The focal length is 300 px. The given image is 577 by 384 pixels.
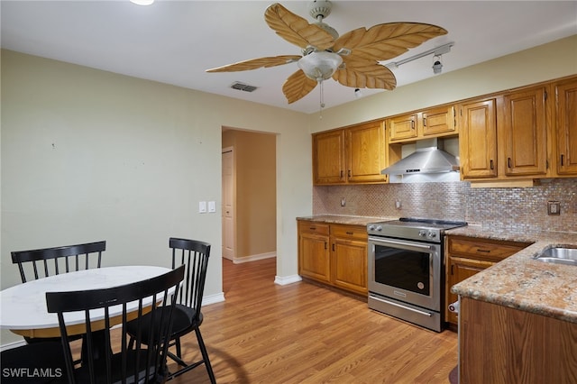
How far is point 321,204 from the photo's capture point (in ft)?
15.7

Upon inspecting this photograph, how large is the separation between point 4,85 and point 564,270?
3.96 m

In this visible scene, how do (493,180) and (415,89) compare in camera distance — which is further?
(415,89)

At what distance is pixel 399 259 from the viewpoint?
309 cm

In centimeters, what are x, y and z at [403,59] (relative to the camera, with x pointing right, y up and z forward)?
(103, 119, 273)

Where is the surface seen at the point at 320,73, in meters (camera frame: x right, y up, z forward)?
(0.18, 0.68, 1.74)

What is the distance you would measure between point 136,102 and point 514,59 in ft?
11.7

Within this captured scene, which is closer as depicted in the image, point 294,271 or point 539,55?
point 539,55

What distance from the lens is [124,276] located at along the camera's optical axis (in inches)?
78.2

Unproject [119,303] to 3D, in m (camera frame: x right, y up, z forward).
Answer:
(-0.69, -0.46, 1.25)

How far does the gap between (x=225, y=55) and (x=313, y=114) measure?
214cm

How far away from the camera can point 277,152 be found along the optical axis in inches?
174

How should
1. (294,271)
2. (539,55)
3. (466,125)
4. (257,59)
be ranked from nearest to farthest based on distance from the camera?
(257,59) → (539,55) → (466,125) → (294,271)

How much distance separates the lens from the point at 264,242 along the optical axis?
607 centimetres

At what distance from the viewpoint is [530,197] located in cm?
286

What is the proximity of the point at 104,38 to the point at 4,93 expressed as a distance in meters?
0.99

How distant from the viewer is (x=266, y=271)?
196 inches

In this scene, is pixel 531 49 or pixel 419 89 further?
pixel 419 89

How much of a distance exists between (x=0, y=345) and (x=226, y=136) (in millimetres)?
4339

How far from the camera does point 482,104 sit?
9.40ft

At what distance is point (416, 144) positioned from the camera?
12.1 feet

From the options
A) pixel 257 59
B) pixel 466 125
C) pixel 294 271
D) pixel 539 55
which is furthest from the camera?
pixel 294 271

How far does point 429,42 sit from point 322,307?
276cm
